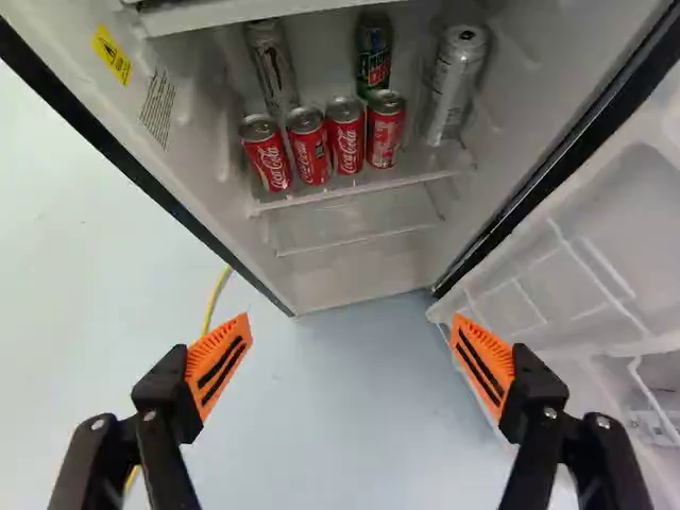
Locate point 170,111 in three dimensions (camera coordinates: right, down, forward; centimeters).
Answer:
(-17.6, -15.1, 24.4)

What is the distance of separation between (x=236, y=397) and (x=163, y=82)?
0.660 m

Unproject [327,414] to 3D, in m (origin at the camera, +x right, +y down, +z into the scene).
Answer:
(-0.055, 0.365, 0.620)

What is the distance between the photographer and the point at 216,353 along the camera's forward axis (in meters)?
0.137

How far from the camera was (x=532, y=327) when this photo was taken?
34.3cm

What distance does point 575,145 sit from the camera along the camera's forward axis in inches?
10.67

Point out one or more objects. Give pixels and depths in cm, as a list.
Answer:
- silver-and-black can (272,67): 39.8 cm
- dark green can (374,53): 43.3 cm
- tall silver can (456,85): 35.7 cm
- fridge shelf (367,186): 43.1 cm

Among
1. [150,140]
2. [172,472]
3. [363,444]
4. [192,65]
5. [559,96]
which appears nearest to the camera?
[172,472]

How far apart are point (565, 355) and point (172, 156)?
489 mm

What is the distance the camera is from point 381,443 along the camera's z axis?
594mm

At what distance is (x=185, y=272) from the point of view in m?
0.793

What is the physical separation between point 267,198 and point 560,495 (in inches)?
35.73

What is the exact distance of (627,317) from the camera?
0.728ft

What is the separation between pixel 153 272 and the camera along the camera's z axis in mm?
797

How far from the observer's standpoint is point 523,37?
0.937ft

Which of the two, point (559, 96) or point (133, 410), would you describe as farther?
point (133, 410)

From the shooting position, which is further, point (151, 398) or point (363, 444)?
point (363, 444)

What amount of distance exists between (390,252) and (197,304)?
23.75 inches
